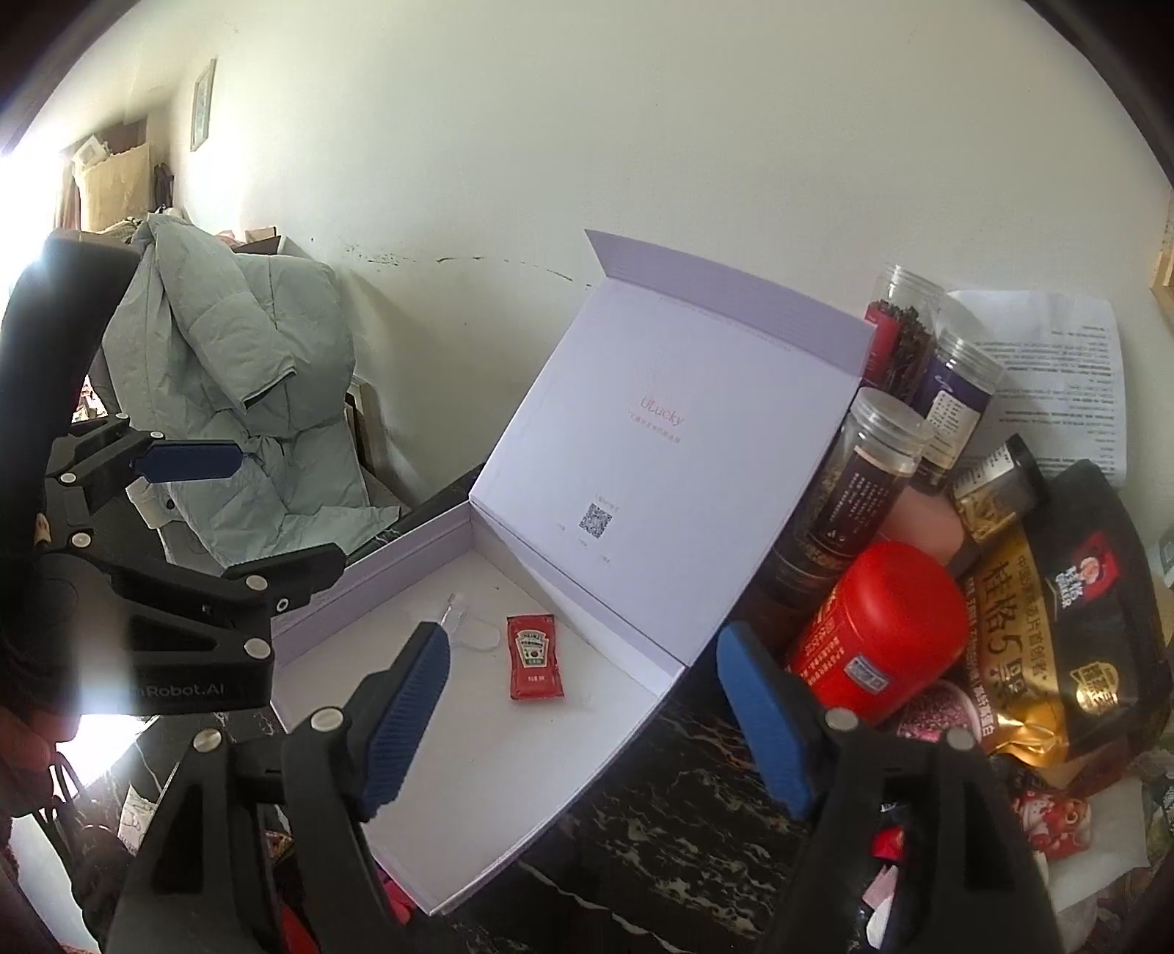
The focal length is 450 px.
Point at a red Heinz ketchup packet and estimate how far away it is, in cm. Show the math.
Position in the image: (536, 677)
Endpoints: (510, 659), (555, 655)
Apparent span = sqrt((555 - 510)^2 + (659 - 655)^2) = 45 px
Real span: about 3.4 cm
Distance from the camera = focal length * real span / apparent span = 450 * 3.4 / 45 = 34.0 cm
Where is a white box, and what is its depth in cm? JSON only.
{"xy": [687, 405], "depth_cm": 30.3}
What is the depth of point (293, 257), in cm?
62.8
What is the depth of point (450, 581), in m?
0.376
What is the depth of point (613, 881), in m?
0.213
